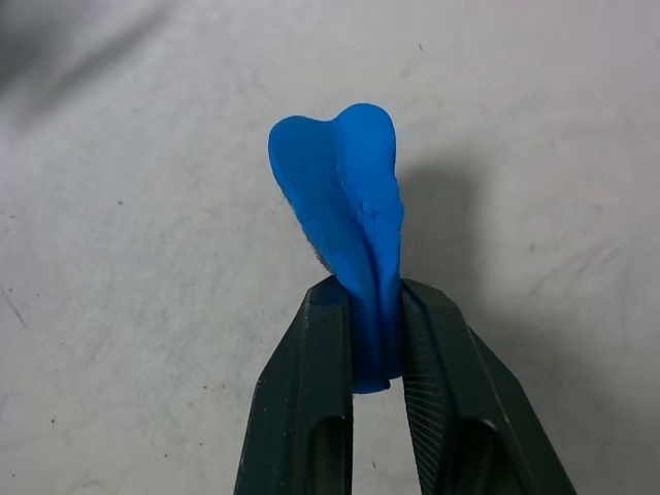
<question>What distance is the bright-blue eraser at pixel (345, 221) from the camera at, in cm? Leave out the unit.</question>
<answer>9.2</answer>
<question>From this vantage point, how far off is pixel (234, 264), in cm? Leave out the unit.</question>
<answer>15.1</answer>
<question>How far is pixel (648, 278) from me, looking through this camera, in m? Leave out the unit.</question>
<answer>0.117</answer>
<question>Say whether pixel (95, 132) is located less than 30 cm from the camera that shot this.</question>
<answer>yes</answer>
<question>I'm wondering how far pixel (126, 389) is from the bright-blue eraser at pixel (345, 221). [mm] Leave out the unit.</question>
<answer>109</answer>
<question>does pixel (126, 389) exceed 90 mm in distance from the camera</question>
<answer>yes</answer>
